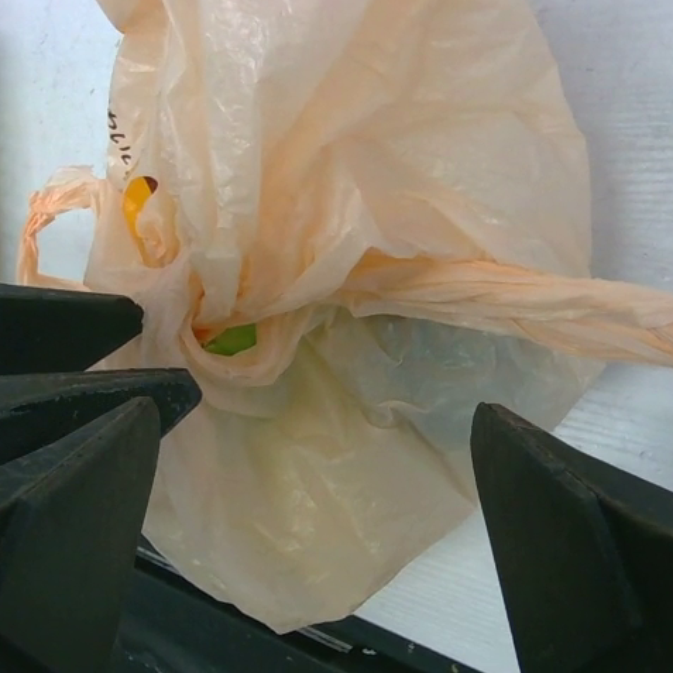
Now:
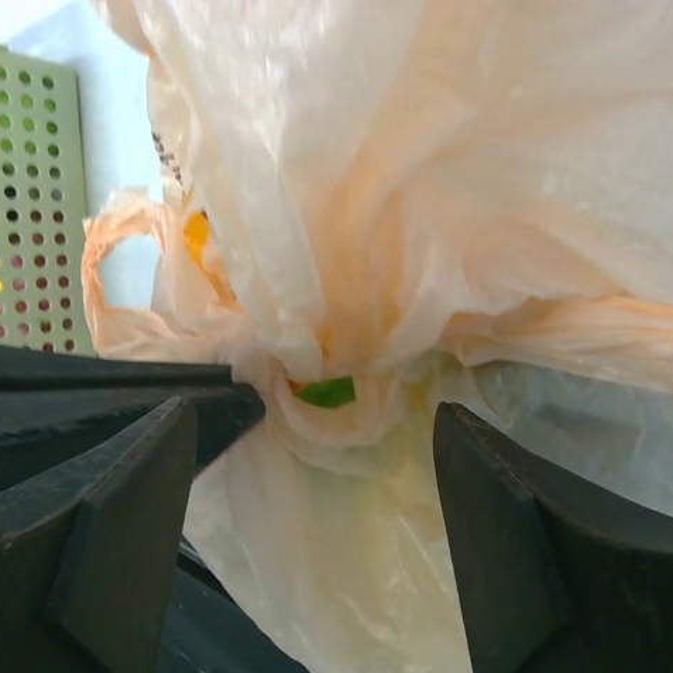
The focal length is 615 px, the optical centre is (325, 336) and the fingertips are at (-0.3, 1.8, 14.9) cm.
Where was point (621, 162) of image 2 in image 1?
[488, 158]
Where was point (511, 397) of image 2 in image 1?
[400, 341]
